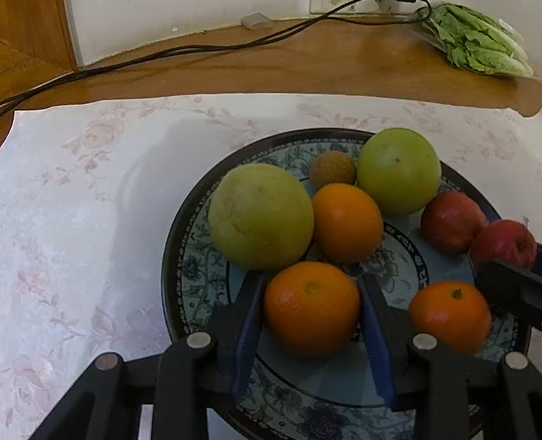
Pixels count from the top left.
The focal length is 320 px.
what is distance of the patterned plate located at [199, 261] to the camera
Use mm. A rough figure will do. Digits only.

131

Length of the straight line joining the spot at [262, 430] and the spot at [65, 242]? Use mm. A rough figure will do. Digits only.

134

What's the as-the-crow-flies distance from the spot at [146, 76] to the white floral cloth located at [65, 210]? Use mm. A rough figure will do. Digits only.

177

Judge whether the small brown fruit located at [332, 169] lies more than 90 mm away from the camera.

Yes.

